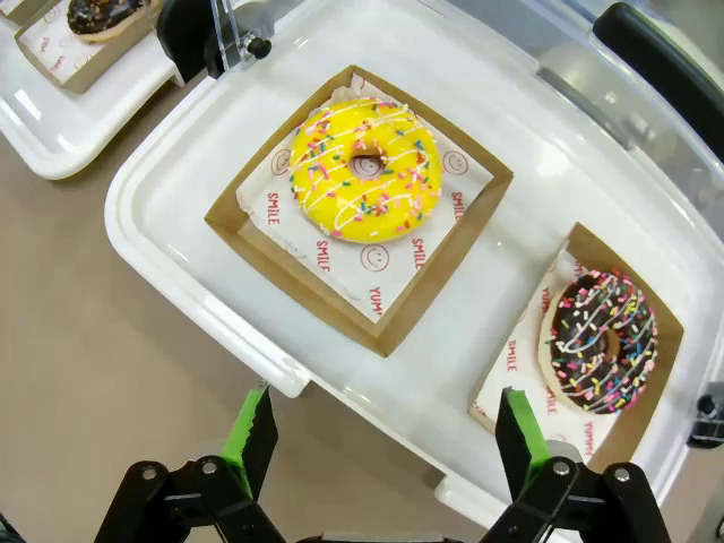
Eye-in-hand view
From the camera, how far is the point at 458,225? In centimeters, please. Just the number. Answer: 25.8
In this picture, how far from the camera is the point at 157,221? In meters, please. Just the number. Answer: 0.241
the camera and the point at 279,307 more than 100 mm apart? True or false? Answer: true
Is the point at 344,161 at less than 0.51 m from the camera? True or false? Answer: true
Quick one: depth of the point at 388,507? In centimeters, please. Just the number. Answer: 23.3
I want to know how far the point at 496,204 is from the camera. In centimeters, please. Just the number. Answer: 24.1
